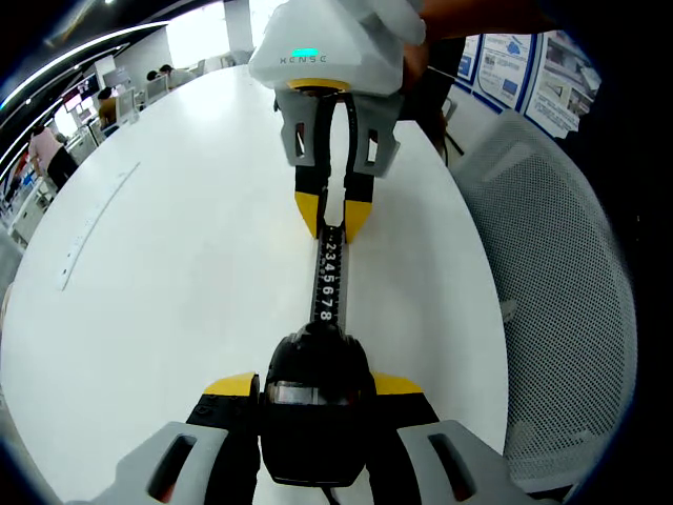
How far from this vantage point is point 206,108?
0.452 metres

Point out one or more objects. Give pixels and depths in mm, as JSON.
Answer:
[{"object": "black tape measure case", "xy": [314, 421], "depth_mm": 65}]

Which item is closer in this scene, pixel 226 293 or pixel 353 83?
pixel 353 83

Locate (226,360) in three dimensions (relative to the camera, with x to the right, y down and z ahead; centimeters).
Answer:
(-7.5, 7.2, 14.9)

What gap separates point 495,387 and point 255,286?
0.236 m

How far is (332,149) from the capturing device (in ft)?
0.970

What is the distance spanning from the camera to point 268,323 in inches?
6.55

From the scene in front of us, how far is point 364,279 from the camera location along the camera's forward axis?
0.618 ft

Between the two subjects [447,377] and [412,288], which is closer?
[447,377]

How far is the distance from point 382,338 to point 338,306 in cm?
4.3

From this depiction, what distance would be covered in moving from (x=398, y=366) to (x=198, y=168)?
0.356 meters

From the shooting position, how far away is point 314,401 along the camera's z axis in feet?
0.233

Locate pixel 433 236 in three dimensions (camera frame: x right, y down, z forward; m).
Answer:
(0.116, -0.032, 0.216)

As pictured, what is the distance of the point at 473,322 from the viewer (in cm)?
16.7

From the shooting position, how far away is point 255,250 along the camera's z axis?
0.659 ft

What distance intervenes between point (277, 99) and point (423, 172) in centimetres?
23.2

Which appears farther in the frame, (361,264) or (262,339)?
(361,264)

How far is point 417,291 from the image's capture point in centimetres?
18.3
